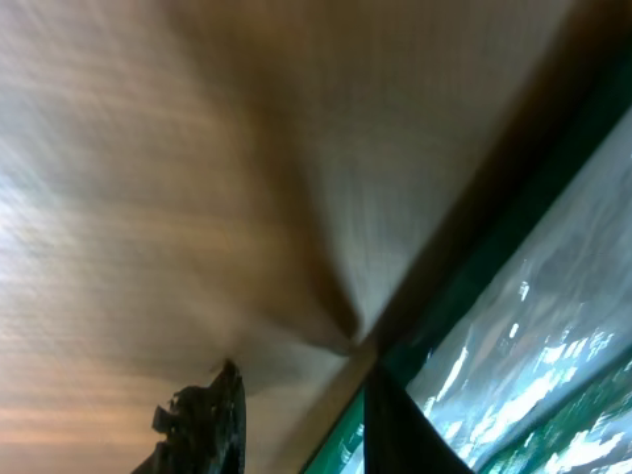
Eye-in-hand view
### How far from the camera would you say the spot at pixel (123, 265) is? [cm] No need to be exact. Say it as you would aloud.
seven centimetres

### Distance of the spot at pixel (566, 299) from camera < 5.5 centimetres? Write 1 for yes and 0 for no.
0

### Is the spot at pixel (610, 317) nearer the camera than the spot at pixel (470, 69), or is it the reverse?
the spot at pixel (470, 69)

### Need depth of the spot at pixel (61, 370) from the camera. [cm] No need to be exact. Say it as you would aloud.
eight centimetres

### Camera-to-spot at pixel (111, 138) range? [cm] No need to be exact. Say it as you would aloud.
six centimetres

### Could you tell me how far apart the spot at pixel (123, 265) and the spot at pixel (470, 69) really are? [cm] No need to be exact. Say it as you would aloud.
seven centimetres

### Please give distance of the spot at pixel (566, 299) from the spot at pixel (111, 138). [cm] No need to be exact. Say it as you would aloud.
nine centimetres

### Find the distance between the spot at pixel (323, 161) and the camera. [cm] No need to be exact. Say it as you would aloud.
seven centimetres

